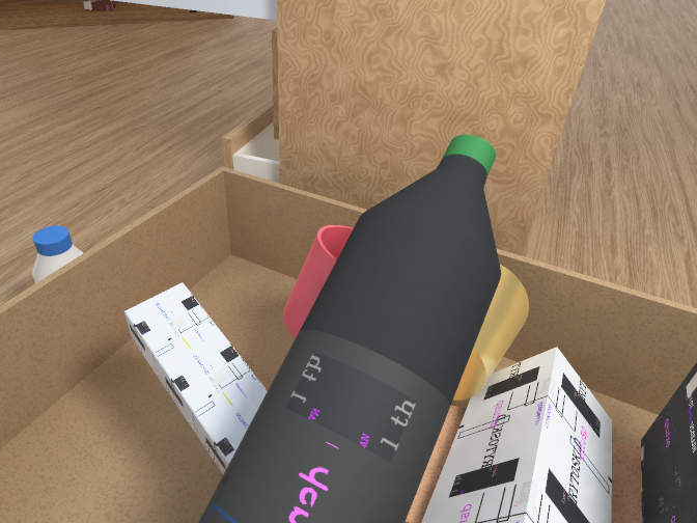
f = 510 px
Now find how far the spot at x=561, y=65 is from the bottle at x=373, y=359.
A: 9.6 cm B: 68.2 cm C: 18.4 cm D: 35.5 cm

D

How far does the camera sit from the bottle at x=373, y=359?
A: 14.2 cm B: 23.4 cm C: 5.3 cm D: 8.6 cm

B

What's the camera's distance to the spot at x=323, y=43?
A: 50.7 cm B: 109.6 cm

A

